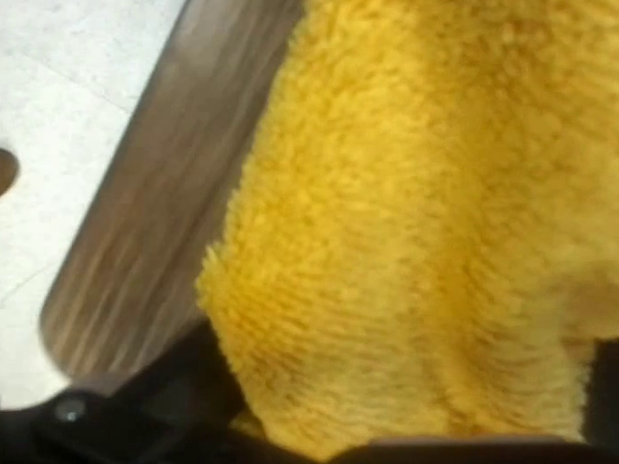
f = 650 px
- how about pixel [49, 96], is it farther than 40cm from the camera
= Yep.
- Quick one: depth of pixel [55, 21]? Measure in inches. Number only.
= 34.2
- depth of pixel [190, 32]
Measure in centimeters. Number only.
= 12.0
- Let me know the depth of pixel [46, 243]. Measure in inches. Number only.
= 39.2
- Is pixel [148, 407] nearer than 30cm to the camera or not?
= Yep.
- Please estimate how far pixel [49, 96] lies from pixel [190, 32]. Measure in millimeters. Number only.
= 879
